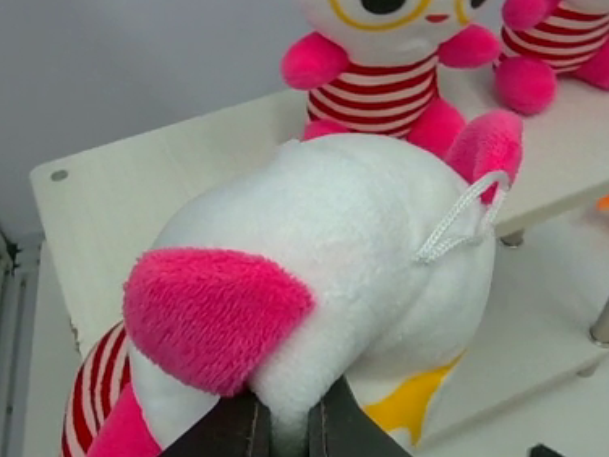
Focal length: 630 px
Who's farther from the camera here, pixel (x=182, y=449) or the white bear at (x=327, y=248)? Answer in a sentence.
Between pixel (x=182, y=449) and the white bear at (x=327, y=248), the one lying at greater depth is the white bear at (x=327, y=248).

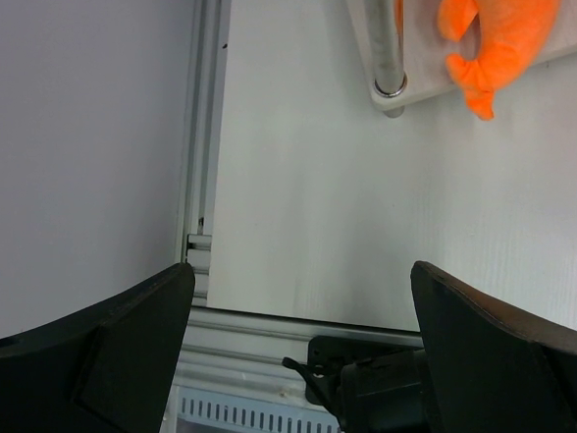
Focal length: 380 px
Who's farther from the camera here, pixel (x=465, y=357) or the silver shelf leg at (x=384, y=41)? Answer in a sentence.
Between pixel (x=465, y=357) and the silver shelf leg at (x=384, y=41), the one lying at greater depth is the silver shelf leg at (x=384, y=41).

